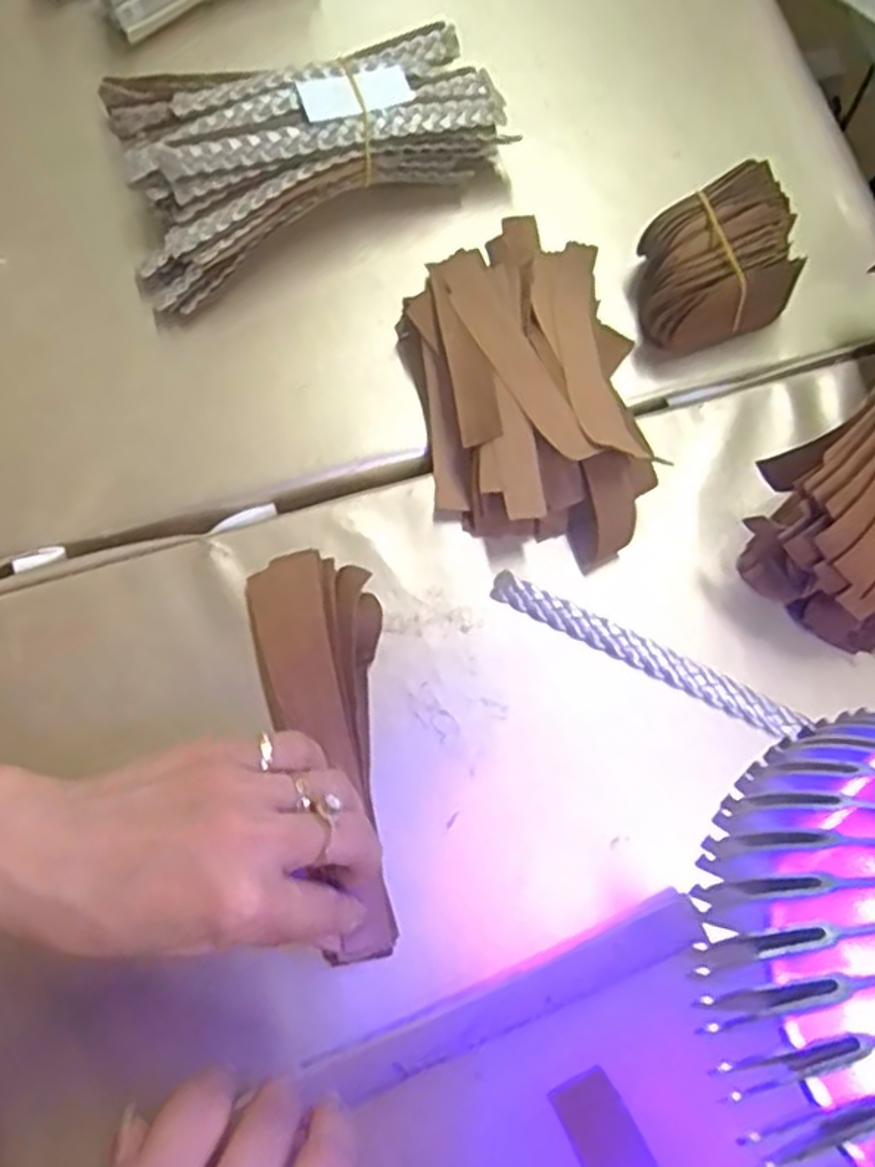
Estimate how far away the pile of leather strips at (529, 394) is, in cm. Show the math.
Endpoints: (508, 217), (590, 573)
Real size ≈ 17.0 cm
Apparent size = √((590 − 508)² + (573 − 217)²) = 365 px
Focal length ≈ 850 px
Distance = focal length × real size ÷ apparent size = 850 × 17.0 ÷ 365 = 39.6 cm
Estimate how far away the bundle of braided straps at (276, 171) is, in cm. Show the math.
Endpoints: (131, 187), (507, 112)
Real size ≈ 19.5 cm
Apparent size = √((507 − 131)² + (187 − 112)²) = 383 px
Distance = focal length × real size ÷ apparent size = 850 × 19.5 ÷ 383 = 43.3 cm
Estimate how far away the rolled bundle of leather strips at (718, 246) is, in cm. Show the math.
Endpoints: (632, 298), (795, 217)
Real size ≈ 8.9 cm
Apparent size = √((795 − 632)² + (298 − 217)²) = 182 px
Distance = focal length × real size ÷ apparent size = 850 × 8.9 ÷ 182 = 41.6 cm
